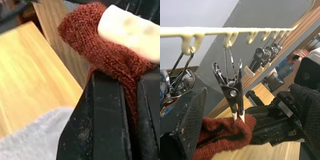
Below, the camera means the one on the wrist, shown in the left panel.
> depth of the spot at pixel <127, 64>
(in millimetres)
79 mm
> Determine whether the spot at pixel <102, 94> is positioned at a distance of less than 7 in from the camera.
yes
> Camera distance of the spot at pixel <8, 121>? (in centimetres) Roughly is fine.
37 cm
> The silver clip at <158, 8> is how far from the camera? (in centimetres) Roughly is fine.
8 cm
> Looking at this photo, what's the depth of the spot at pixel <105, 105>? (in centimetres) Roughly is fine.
7 cm
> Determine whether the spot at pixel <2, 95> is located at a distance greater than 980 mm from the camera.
no
